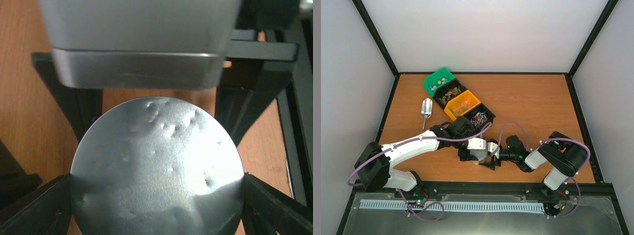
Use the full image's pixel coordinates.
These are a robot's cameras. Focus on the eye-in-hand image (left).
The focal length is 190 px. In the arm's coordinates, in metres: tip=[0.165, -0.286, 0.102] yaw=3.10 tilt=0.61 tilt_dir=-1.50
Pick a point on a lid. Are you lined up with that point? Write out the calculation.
Lid: pixel (156, 166)
Spot straight below the gripper: (156, 187)
Gap right in the picture ≈ 0.002 m
Gap up in the picture ≈ 0.011 m
Picture right, in the arm's axes = (cos(yaw), sin(yaw)) = (cos(3.10), sin(3.10)) = (-0.999, 0.042)
Picture up, in the arm's axes = (-sin(yaw), cos(yaw)) = (-0.042, -0.999)
Move = gap right · picture right + gap up · picture up = 0.002 · (-0.999, 0.042) + 0.011 · (-0.042, -0.999) = (-0.002, -0.011) m
Target = tip + move = (0.165, -0.286) + (-0.002, -0.011) = (0.163, -0.297) m
Length of the move = √((-0.002)² + (-0.011)²) = 0.011 m
Lined up (within 0.02 m)? 0.011 < 0.02, so yes
